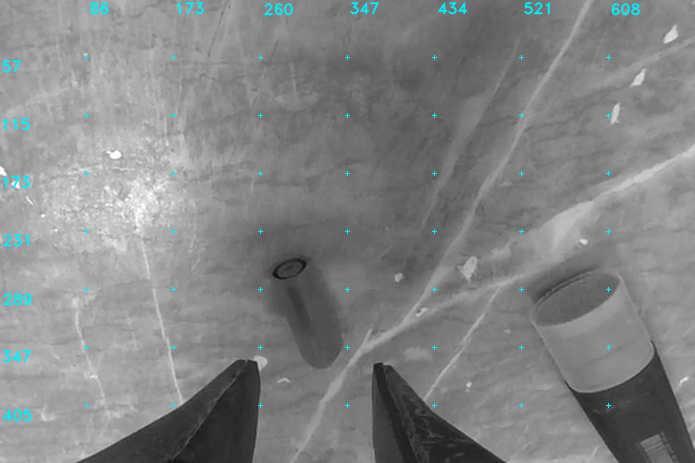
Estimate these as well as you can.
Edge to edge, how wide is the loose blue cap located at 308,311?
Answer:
0.5 in
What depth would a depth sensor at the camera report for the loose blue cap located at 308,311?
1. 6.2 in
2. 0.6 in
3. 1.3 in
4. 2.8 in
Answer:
1
